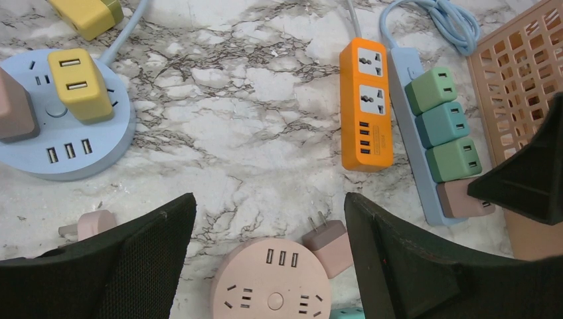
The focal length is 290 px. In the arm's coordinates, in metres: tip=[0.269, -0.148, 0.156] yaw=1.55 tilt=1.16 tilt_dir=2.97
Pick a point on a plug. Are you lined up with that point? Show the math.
Plug: pixel (77, 74)
Spot straight below the gripper: (229, 218)
Offset right in the picture ≈ -0.121 m
Offset up in the picture ≈ 0.092 m
Picture right, in the arm's axes = (cos(yaw), sin(yaw)) = (cos(1.55), sin(1.55)) = (0.021, 1.000)
Picture up, in the arm's axes = (-sin(yaw), cos(yaw)) = (-1.000, 0.021)
Move = offset right * picture right + offset up * picture up = -0.121 * (0.021, 1.000) + 0.092 * (-1.000, 0.021) = (-0.095, -0.119) m
Target = tip + move = (0.269, -0.148) + (-0.095, -0.119) = (0.174, -0.267) m
Length of the move = sqrt((-0.095)^2 + (-0.119)^2) = 0.152 m
Lined up (within 0.02 m)? 0.152 >= 0.02, so no
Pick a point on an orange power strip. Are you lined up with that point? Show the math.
Orange power strip: pixel (364, 82)
Spot straight below the gripper: (229, 218)
Offset right in the picture ≈ 0.145 m
Offset up in the picture ≈ 0.155 m
Picture right, in the arm's axes = (cos(yaw), sin(yaw)) = (cos(1.55), sin(1.55)) = (0.021, 1.000)
Picture up, in the arm's axes = (-sin(yaw), cos(yaw)) = (-1.000, 0.021)
Move = offset right * picture right + offset up * picture up = 0.145 * (0.021, 1.000) + 0.155 * (-1.000, 0.021) = (-0.152, 0.148) m
Target = tip + move = (0.269, -0.148) + (-0.152, 0.148) = (0.117, 0.000) m
Length of the move = sqrt((-0.152)^2 + 0.148^2) = 0.212 m
Lined up (within 0.02 m)? 0.212 >= 0.02, so no
